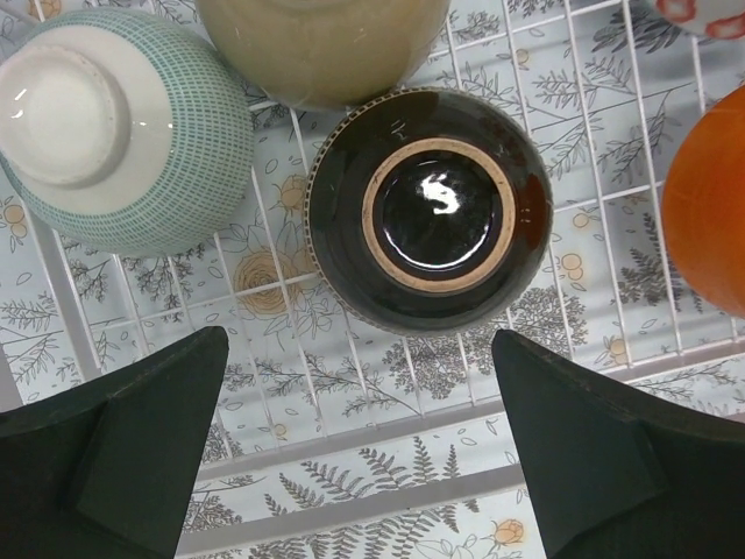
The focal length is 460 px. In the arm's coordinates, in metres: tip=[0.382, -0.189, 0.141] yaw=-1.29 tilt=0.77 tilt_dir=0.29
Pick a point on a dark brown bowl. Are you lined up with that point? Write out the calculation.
Dark brown bowl: at (431, 210)
Going straight down, the gripper lands at: (361, 316)
Gap right in the picture ~ 0.026 m
Gap up in the picture ~ 0.043 m
Picture right, in the arm's axes = (cos(yaw), sin(yaw)) = (cos(-1.29), sin(-1.29)) = (0.277, -0.961)
Picture up, in the arm's axes = (-sin(yaw), cos(yaw)) = (0.961, 0.277)
Move = gap right * picture right + gap up * picture up = 0.026 * (0.277, -0.961) + 0.043 * (0.961, 0.277) = (0.049, -0.013) m
New position = tip + move = (0.382, -0.189) + (0.049, -0.013) = (0.431, -0.202) m
Distance to move = sqrt(0.049**2 + (-0.013)**2) = 0.051 m
Lined up (within 0.02 m)? 0.051 >= 0.02, so no
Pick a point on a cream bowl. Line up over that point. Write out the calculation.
Cream bowl: at (320, 47)
Going straight down, the gripper lands at: (361, 316)
Gap right in the picture ~ -0.016 m
Gap up in the picture ~ 0.101 m
Picture right, in the arm's axes = (cos(yaw), sin(yaw)) = (cos(-1.29), sin(-1.29)) = (0.277, -0.961)
Picture up, in the arm's axes = (-sin(yaw), cos(yaw)) = (0.961, 0.277)
Move = gap right * picture right + gap up * picture up = -0.016 * (0.277, -0.961) + 0.101 * (0.961, 0.277) = (0.093, 0.043) m
New position = tip + move = (0.382, -0.189) + (0.093, 0.043) = (0.475, -0.146) m
Distance to move = sqrt(0.093**2 + 0.043**2) = 0.102 m
Lined up already (within 0.02 m)? 0.102 >= 0.02, so no
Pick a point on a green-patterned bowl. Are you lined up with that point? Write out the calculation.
Green-patterned bowl: at (111, 128)
Going straight down, the gripper lands at: (361, 316)
Gap right in the picture ~ -0.090 m
Gap up in the picture ~ 0.072 m
Picture right, in the arm's axes = (cos(yaw), sin(yaw)) = (cos(-1.29), sin(-1.29)) = (0.277, -0.961)
Picture up, in the arm's axes = (-sin(yaw), cos(yaw)) = (0.961, 0.277)
Move = gap right * picture right + gap up * picture up = -0.090 * (0.277, -0.961) + 0.072 * (0.961, 0.277) = (0.044, 0.106) m
New position = tip + move = (0.382, -0.189) + (0.044, 0.106) = (0.426, -0.083) m
Distance to move = sqrt(0.044**2 + 0.106**2) = 0.115 m
Lined up (within 0.02 m)? 0.115 >= 0.02, so no
